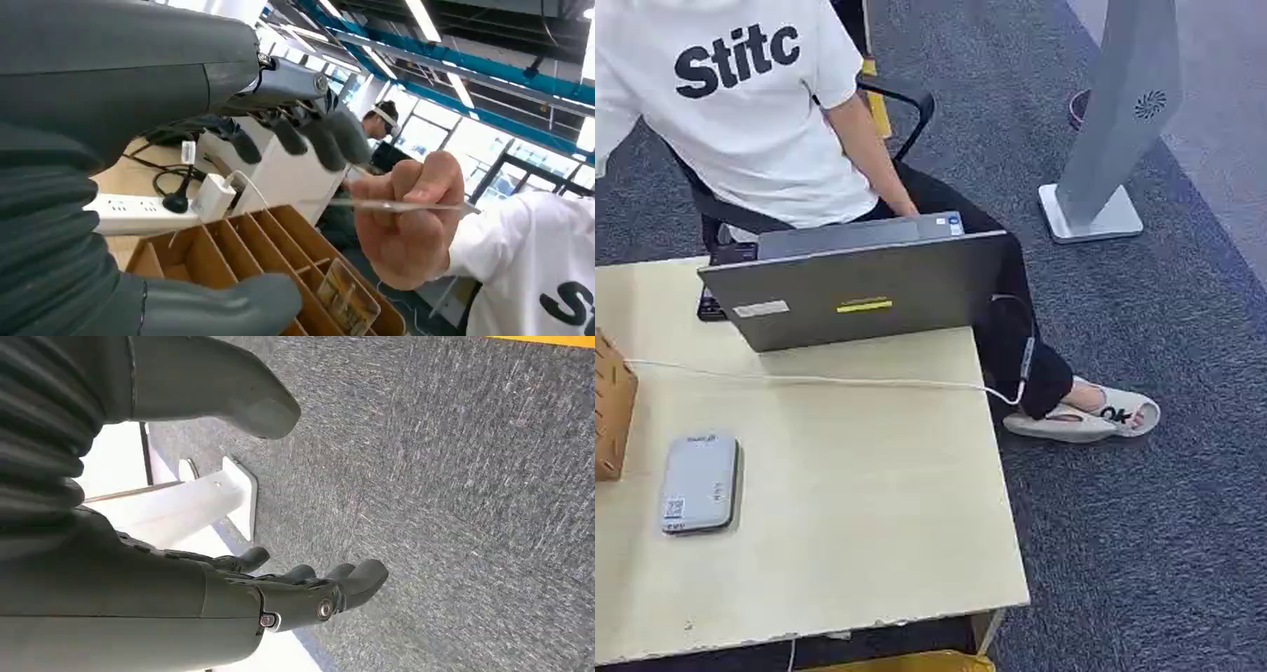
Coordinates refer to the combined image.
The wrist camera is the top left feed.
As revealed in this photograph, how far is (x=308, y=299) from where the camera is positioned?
26.9 cm

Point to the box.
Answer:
[232, 245]

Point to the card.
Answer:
(400, 206)

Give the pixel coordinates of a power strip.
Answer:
(133, 214)

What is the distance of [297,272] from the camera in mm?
292
